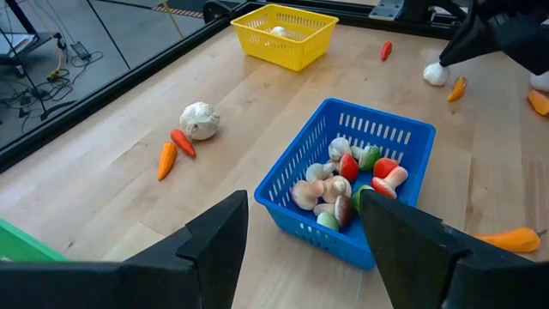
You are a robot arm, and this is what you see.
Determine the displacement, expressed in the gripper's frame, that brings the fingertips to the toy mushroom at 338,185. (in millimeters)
Right by 46 mm, then down by 57 mm, then forward by 136 mm
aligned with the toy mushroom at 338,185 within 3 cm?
No
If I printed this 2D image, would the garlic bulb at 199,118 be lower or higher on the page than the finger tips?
Higher
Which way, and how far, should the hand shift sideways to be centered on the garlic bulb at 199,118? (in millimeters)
Left by 103 mm
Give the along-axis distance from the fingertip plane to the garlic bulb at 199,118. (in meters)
About 0.228 m
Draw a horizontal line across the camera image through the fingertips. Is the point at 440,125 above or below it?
Above
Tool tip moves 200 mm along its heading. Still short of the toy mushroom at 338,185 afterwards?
No
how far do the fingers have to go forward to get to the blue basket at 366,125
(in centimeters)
About 19.3 cm
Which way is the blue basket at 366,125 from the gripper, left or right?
Right
